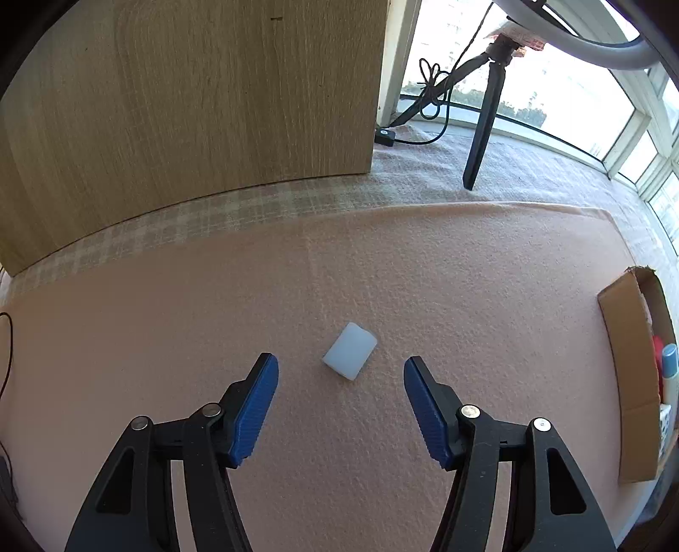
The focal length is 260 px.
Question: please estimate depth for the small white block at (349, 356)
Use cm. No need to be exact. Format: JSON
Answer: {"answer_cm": 15}

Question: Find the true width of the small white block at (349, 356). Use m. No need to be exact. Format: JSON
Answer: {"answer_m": 0.02}

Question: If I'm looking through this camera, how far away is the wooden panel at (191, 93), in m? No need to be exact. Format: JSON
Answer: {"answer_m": 0.14}

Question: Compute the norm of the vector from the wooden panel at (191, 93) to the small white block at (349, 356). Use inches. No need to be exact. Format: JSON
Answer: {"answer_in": 9}

